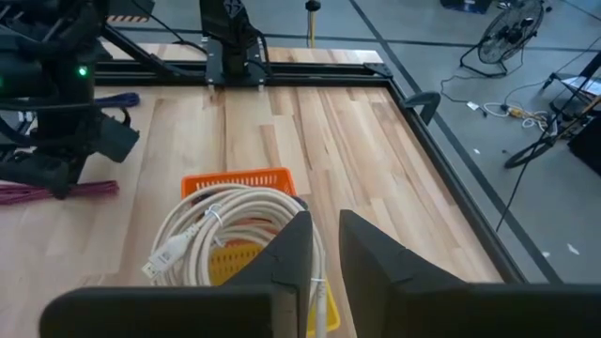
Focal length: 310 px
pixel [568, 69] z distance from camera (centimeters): 297.7
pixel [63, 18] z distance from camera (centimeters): 31.5
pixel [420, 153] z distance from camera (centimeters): 60.6
